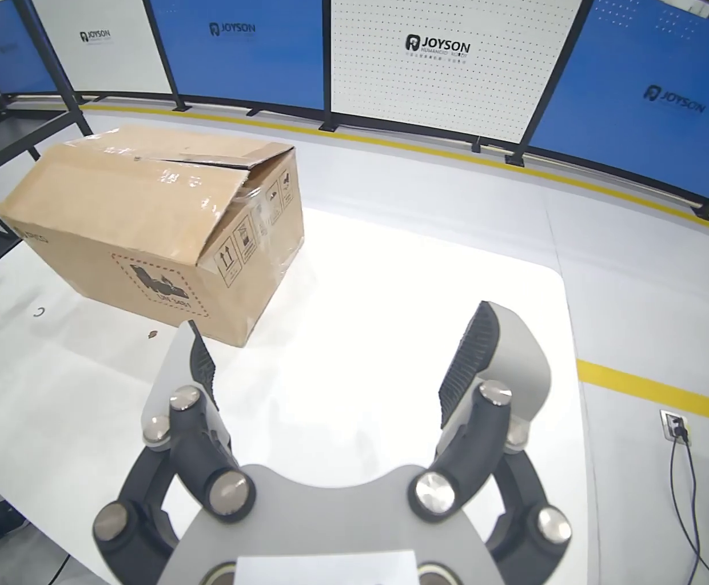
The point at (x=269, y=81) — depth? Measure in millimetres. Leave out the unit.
2202

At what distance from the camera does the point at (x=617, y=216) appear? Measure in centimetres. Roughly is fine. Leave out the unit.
175

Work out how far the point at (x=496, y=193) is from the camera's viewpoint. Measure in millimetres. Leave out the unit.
1802

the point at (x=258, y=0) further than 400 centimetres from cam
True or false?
false

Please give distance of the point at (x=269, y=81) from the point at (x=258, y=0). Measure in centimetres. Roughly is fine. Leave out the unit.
53

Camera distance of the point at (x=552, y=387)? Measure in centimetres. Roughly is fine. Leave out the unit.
36

